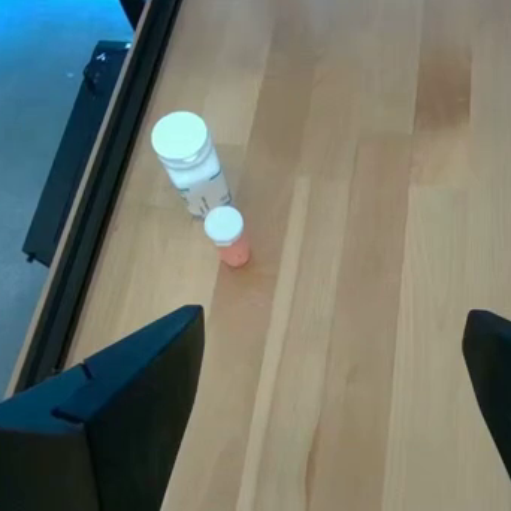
Tell me how far the end effector's fingertips are from the white bottle at (184, 145). Report lengths in centimetres.
The fingertips are 24.9 cm from the white bottle at (184, 145).
how far left or right do the fingers have to go to be in line with the pink bottle at (223, 220)
Report lengths in centimetres.
Close to 5.8 cm left.
At what distance from the camera does the pink bottle at (223, 220) appear? Report lengths in centimetres.
The depth is 32.9 cm.
